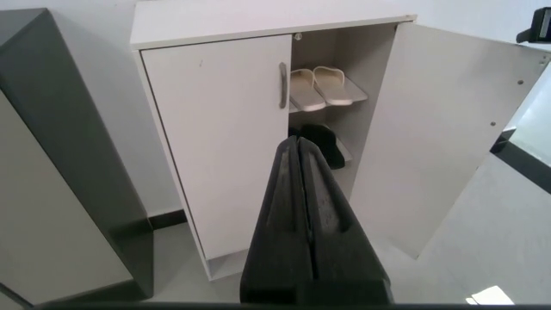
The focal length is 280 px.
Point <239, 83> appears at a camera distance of 0.593m.
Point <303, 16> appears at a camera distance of 0.589m.
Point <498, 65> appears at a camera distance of 0.539m.
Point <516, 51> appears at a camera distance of 0.508m.
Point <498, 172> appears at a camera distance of 1.359m.
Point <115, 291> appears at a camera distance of 0.844m.
